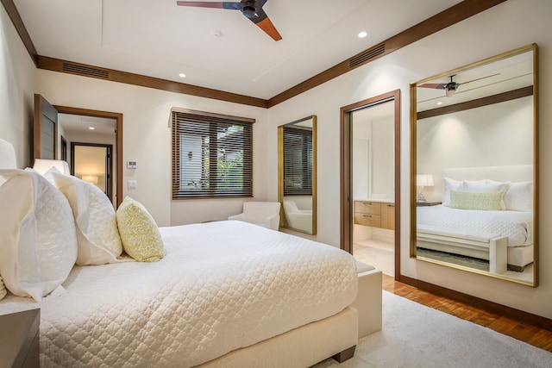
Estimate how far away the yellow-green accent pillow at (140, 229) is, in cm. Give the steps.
Opposite edges: (128, 196), (146, 262)
Physical size ≈ 41.2 cm
Size in the image = √((146 − 128)² + (262 − 196)²) = 68 px
Focal length ≈ 260 px
Distance = focal length × physical size ÷ size in the image = 260 × 41.2 ÷ 68 = 157.5 cm
